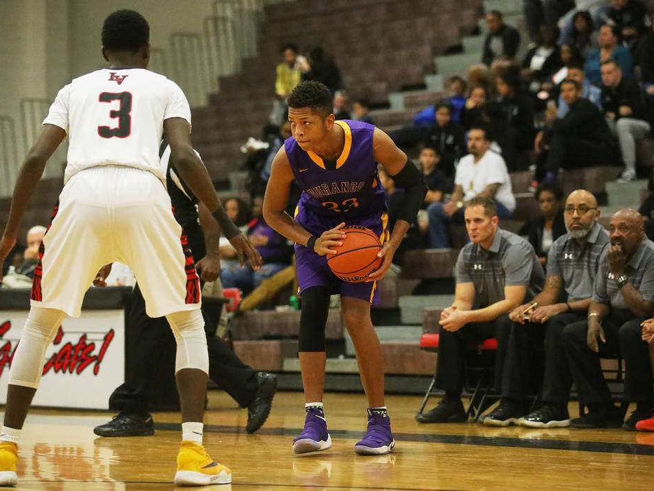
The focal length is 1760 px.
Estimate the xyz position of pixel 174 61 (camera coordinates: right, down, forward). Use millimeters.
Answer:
(-2702, -3253, 31019)

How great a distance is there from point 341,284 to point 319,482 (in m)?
2.07

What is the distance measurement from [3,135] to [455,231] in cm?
1393

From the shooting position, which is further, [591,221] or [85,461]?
[591,221]

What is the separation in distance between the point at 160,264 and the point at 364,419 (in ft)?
15.9

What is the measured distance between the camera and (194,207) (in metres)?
9.83

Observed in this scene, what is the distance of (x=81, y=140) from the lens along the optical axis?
6.36 metres

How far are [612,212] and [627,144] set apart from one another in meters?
1.08

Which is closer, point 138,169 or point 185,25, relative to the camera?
point 138,169

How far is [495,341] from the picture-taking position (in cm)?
1079

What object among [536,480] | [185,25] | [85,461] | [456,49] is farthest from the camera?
[185,25]

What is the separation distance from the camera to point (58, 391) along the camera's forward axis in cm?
1237

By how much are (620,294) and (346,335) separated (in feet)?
20.9

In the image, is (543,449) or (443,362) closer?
(543,449)

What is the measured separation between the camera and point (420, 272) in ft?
54.8

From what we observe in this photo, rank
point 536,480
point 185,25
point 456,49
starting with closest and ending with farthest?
1. point 536,480
2. point 456,49
3. point 185,25

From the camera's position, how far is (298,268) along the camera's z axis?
8.14 m

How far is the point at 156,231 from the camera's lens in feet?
20.3

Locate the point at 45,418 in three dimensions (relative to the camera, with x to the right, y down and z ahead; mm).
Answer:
(-1813, 1112, 11280)

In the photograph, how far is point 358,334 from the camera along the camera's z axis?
7937 millimetres

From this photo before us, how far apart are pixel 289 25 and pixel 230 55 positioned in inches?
99.1

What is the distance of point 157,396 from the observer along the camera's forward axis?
1167 cm

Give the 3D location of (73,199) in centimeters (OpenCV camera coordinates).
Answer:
(-90, -16, 620)
